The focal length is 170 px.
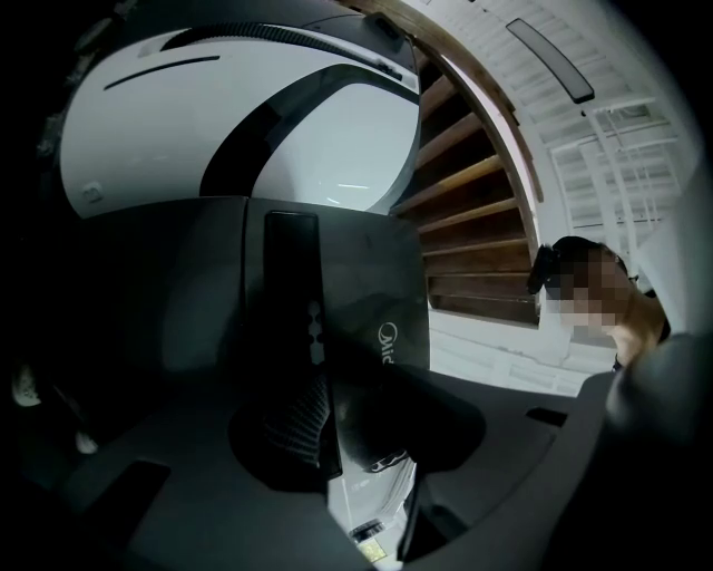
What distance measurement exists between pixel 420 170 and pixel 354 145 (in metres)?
1.352

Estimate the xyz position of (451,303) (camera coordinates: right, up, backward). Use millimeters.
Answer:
(1220, -307, -1998)

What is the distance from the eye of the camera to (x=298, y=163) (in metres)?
0.271

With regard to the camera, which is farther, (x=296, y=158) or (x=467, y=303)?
(x=467, y=303)

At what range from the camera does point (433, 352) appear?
2355 mm

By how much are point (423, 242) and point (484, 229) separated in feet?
2.229

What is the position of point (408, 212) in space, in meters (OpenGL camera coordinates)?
(0.556, 0.736, -1.718)

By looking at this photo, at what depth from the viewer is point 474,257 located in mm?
1407

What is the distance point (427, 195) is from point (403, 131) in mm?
1242

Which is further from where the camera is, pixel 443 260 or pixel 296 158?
pixel 443 260

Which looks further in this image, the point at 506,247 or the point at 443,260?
the point at 443,260

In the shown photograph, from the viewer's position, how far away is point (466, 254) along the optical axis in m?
1.480

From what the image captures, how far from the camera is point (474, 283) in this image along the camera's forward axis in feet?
5.150

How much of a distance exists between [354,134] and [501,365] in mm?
2083

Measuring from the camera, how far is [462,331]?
5.526 feet

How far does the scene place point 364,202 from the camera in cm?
42.6

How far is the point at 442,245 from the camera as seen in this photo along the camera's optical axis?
155.7 centimetres
